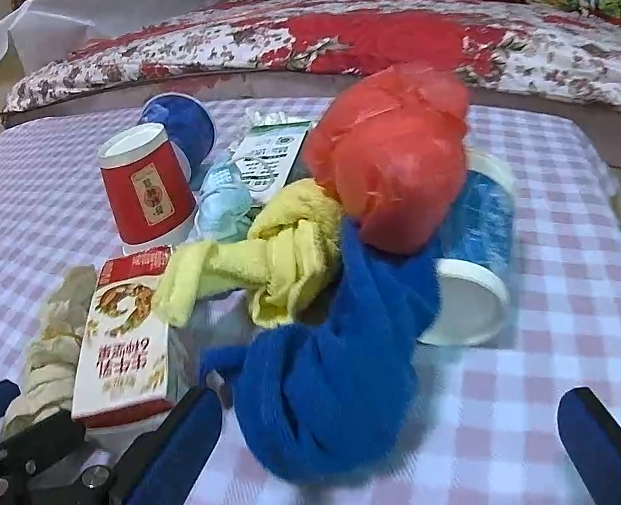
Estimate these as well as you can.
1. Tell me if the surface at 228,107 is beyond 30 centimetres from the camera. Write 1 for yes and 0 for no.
1
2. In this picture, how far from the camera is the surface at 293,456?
From where the picture was taken, the surface at 293,456 is about 13 centimetres away.
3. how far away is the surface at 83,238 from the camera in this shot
The surface at 83,238 sits 32 centimetres from the camera.
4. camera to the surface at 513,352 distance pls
The surface at 513,352 is at a depth of 17 centimetres.
